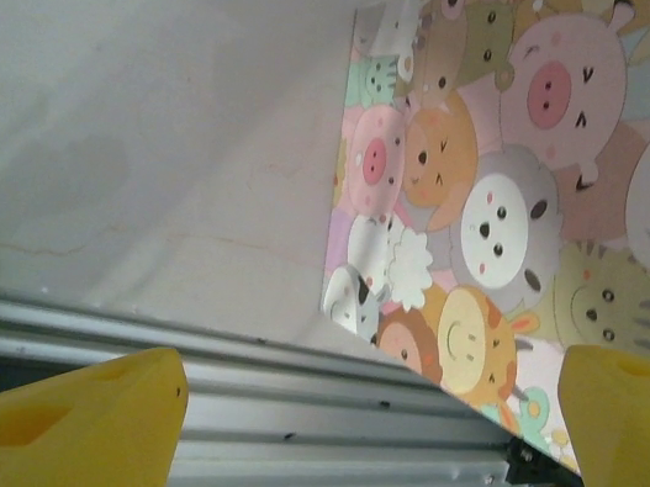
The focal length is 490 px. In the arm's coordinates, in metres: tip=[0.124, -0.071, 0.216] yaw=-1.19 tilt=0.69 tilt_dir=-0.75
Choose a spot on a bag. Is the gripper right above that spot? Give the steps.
Bag: pixel (549, 179)
Going straight down, the gripper lands at: (140, 206)
Error right in the picture ≈ 0.120 m
Error up in the picture ≈ 0.020 m
Picture right, in the arm's axes = (cos(yaw), sin(yaw)) = (cos(-1.19), sin(-1.19)) = (0.372, -0.928)
Picture up, in the arm's axes = (-sin(yaw), cos(yaw)) = (0.928, 0.372)
Move = error right × picture right + error up × picture up = 0.120 × (0.372, -0.928) + 0.020 × (0.928, 0.372) = (0.063, -0.104) m
Goal = tip + move = (0.124, -0.071) + (0.063, -0.104) = (0.187, -0.175) m
Length of the move = √(0.063² + (-0.104)²) = 0.122 m
Lined up (within 0.02 m)? 0.122 ≥ 0.02, so no
